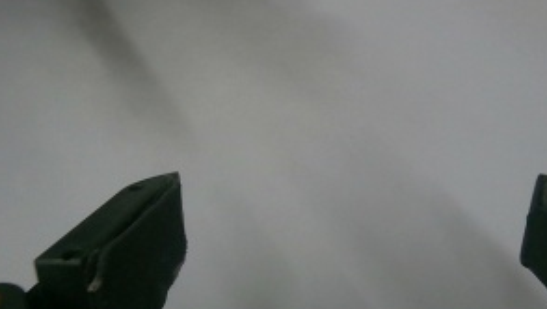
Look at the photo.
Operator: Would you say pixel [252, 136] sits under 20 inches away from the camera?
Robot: Yes.
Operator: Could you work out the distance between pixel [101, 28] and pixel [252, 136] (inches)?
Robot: 5
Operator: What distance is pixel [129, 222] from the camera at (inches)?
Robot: 3
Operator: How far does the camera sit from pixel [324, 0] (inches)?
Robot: 10
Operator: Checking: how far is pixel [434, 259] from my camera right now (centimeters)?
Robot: 15
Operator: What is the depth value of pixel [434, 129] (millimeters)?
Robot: 187
